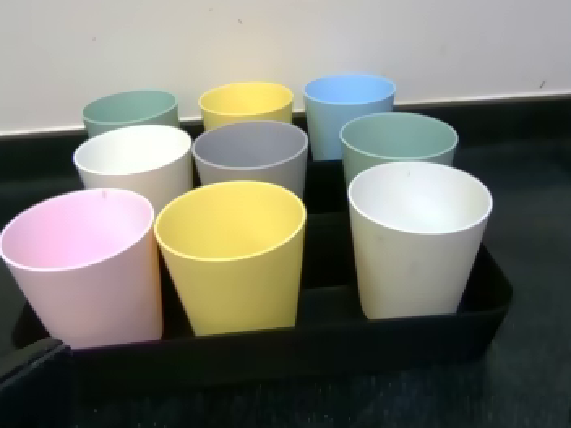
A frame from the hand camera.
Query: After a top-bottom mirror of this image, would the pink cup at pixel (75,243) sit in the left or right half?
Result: left
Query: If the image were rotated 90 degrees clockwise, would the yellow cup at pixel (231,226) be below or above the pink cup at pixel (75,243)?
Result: below
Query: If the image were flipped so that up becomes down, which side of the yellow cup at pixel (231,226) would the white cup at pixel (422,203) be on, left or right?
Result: right
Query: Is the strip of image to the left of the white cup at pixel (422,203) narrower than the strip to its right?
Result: no
